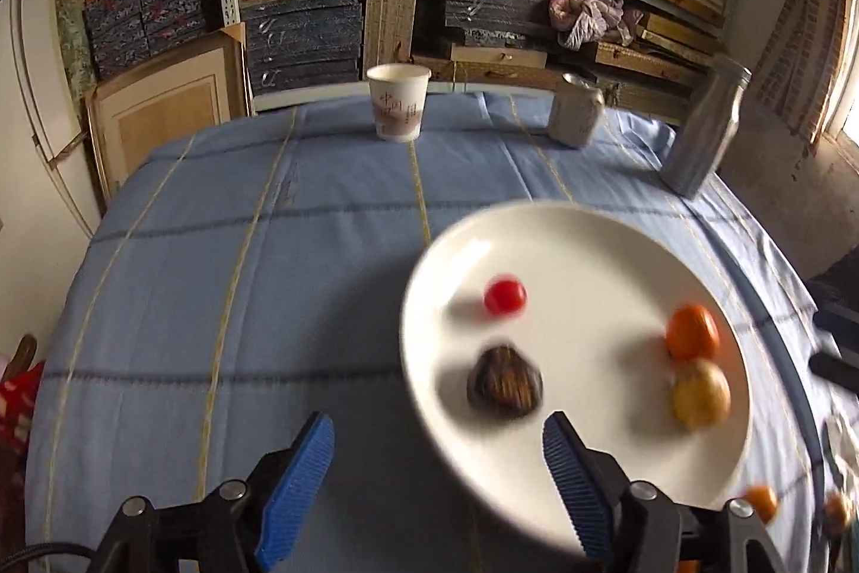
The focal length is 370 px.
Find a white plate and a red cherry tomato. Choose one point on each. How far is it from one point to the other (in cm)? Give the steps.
White plate: pixel (568, 238), depth ≈ 28.3 cm
Red cherry tomato: pixel (505, 294), depth ≈ 22.7 cm
Gap across the image ≈ 8.4 cm
Depth gap = 28.3 − 22.7 = 5.6 cm
Straight-line distance = √(gap across the image² + depth gap²) = √(8.4² + 5.6²) = 10.1 cm
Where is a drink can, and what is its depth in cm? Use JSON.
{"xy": [576, 112], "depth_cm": 37.4}
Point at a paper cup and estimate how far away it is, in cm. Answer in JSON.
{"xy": [398, 101], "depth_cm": 34.7}
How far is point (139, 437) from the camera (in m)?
0.178
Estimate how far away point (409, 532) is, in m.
0.173
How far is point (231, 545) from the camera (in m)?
0.054
